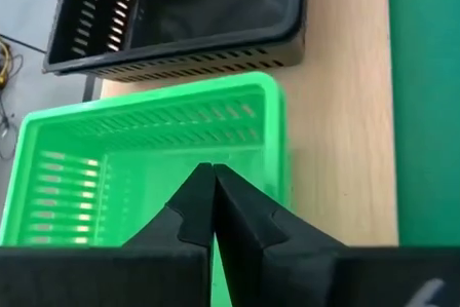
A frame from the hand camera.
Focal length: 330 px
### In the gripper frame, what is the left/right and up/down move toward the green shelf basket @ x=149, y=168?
left 31 millimeters, down 38 millimeters

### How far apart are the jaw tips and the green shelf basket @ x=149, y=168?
approx 97 millimeters

